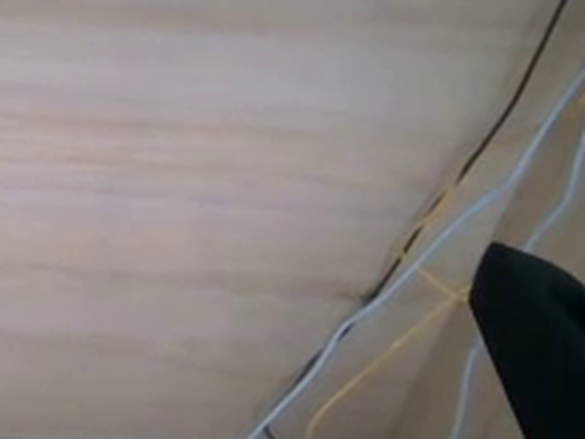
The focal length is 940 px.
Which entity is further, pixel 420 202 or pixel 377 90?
pixel 420 202

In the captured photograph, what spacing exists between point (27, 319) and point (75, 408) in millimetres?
176

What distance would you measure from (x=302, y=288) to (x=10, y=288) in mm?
330

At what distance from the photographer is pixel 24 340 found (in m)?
1.083

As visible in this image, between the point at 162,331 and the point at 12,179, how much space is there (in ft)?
0.929

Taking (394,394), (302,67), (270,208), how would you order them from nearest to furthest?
1. (302,67)
2. (270,208)
3. (394,394)

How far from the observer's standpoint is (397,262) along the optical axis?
3.656ft

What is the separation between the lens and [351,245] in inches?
42.70

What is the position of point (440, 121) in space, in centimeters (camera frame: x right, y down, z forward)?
(13.5, -9.0, 99.8)

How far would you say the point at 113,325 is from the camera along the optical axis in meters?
1.097

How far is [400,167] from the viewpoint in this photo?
3.369 ft

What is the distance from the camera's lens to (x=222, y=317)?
1120 mm

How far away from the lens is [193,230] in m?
1.024

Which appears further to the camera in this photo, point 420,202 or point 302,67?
point 420,202

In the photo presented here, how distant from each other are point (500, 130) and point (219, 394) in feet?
1.519

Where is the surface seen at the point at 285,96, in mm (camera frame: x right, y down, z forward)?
(-10, -114, 941)

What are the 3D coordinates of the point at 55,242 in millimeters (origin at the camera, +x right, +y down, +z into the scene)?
(-248, 24, 996)

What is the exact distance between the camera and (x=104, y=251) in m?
1.016

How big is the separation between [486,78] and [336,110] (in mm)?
136

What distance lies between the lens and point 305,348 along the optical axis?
1181 millimetres

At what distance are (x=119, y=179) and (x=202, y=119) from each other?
104 mm

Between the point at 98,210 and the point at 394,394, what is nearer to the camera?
the point at 98,210

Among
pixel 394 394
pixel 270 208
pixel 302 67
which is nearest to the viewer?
pixel 302 67
